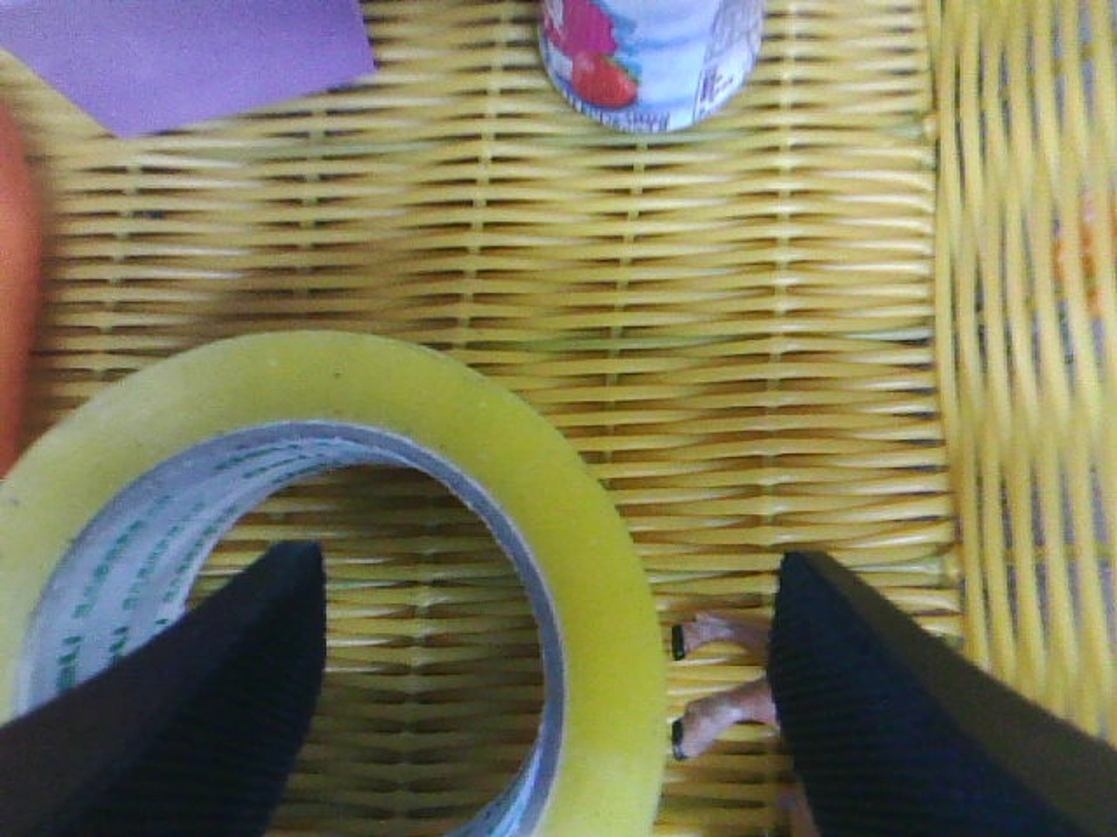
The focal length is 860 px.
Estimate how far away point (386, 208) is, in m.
0.190
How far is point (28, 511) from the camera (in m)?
0.135
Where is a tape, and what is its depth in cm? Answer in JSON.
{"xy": [117, 504], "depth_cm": 13.7}
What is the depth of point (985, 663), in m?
0.164
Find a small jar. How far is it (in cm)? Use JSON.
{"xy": [646, 65], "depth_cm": 16.2}
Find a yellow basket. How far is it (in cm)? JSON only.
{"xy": [812, 318], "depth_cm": 18.3}
